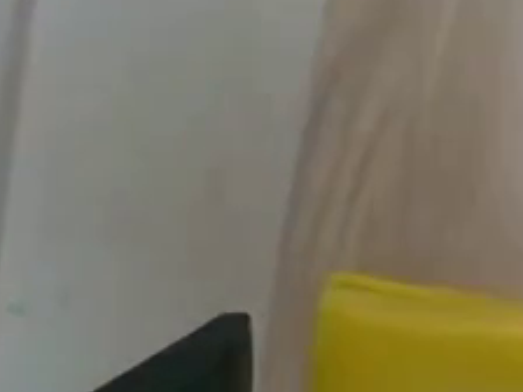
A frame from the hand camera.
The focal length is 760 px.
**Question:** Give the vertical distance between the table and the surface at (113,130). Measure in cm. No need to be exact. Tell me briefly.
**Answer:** It's 0 centimetres up.

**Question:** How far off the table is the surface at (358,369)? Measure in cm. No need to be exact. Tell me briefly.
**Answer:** Its height is 2 centimetres.

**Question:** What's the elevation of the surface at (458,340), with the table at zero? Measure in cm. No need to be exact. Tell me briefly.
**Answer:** It's 2 centimetres up.

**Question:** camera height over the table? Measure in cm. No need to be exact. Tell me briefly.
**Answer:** The camera is at 11 centimetres.

